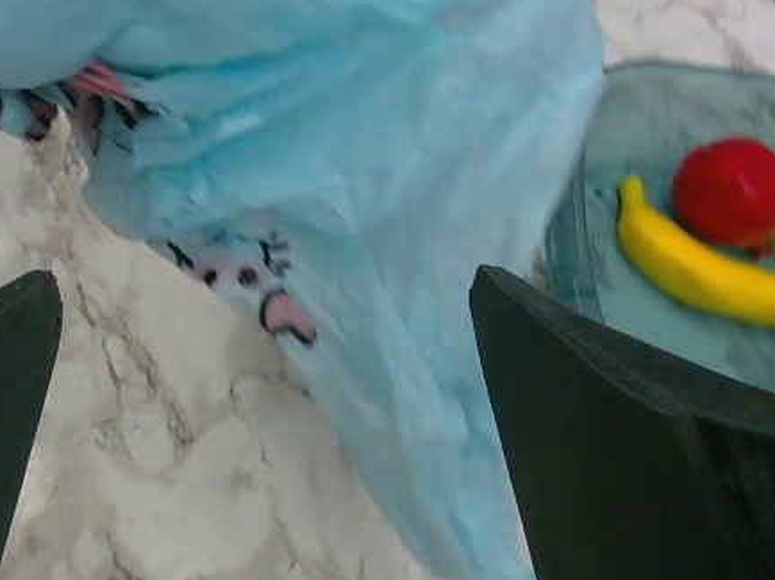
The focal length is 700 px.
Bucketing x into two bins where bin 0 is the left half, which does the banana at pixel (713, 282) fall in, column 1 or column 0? column 1
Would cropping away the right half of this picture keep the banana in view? no
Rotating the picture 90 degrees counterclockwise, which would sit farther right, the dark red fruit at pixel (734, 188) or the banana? the banana
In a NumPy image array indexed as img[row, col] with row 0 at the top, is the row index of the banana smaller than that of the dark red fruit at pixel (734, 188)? no
